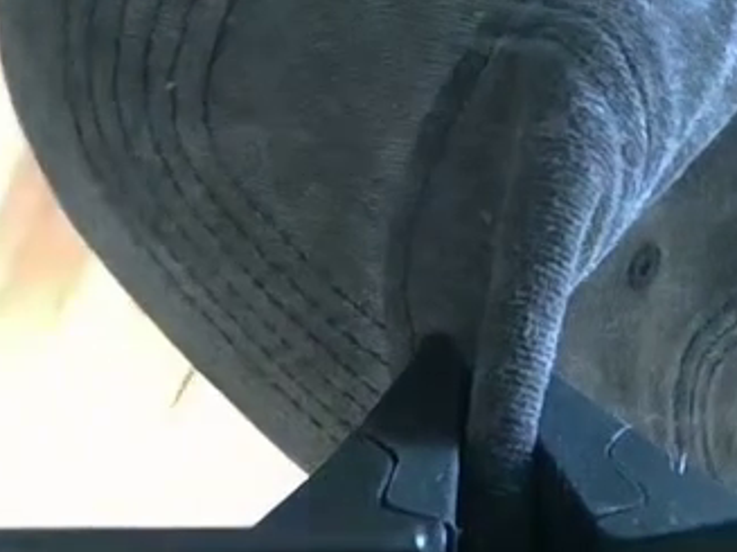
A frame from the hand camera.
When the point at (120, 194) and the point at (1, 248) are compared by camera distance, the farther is the point at (1, 248).
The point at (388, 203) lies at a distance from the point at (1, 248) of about five inches.
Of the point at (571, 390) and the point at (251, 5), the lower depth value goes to the point at (571, 390).
